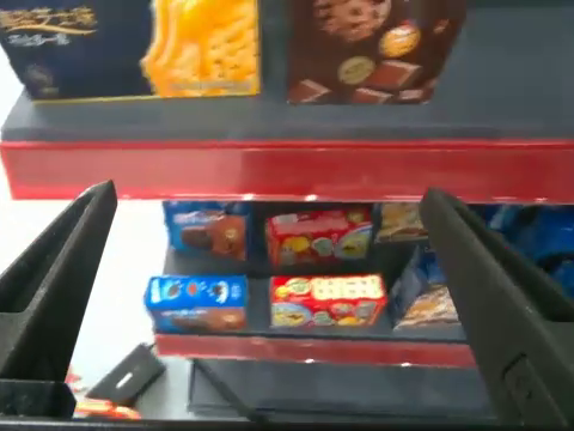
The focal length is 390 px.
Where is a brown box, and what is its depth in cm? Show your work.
Location: (374, 49)
Edge pixels: (287, 52), (449, 52)
Size in the image = 449 - 287 = 162 px
Real size ≈ 9.0 cm
Depth = focal length · real size / size in the image = 390 · 9.0 / 162 = 21.7 cm
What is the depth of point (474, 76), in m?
0.258
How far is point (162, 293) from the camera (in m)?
0.556
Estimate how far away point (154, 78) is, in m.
0.256
